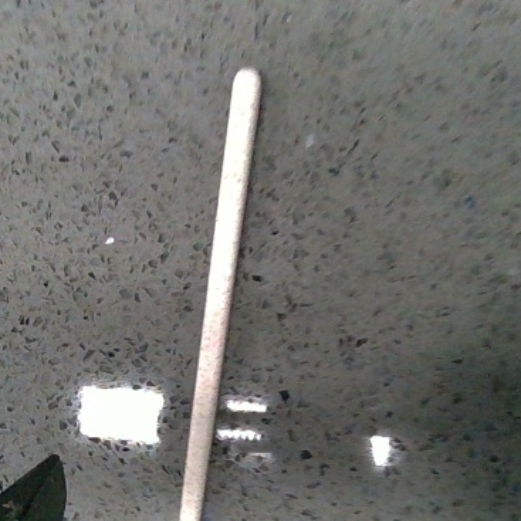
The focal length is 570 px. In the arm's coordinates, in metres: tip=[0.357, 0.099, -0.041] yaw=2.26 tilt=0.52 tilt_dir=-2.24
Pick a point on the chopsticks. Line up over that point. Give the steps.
Chopsticks: pixel (212, 338)
Going straight down, the gripper lands at: (294, 421)
Error right in the picture ≈ -0.022 m
Error up in the picture ≈ 0.023 m
Picture right, in the arm's axes = (cos(yaw), sin(yaw)) = (cos(2.26), sin(2.26)) = (-0.636, 0.772)
Picture up, in the arm's axes = (-sin(yaw), cos(yaw)) = (-0.772, -0.636)
Move = error right * picture right + error up * picture up = -0.022 * (-0.636, 0.772) + 0.023 * (-0.772, -0.636) = (-0.004, -0.032) m
New position = tip + move = (0.357, 0.099) + (-0.004, -0.032) = (0.353, 0.067) m
Length of the move = sqrt((-0.004)^2 + (-0.032)^2) = 0.032 m
Already lined up (within 0.02 m)? 0.032 >= 0.02, so no
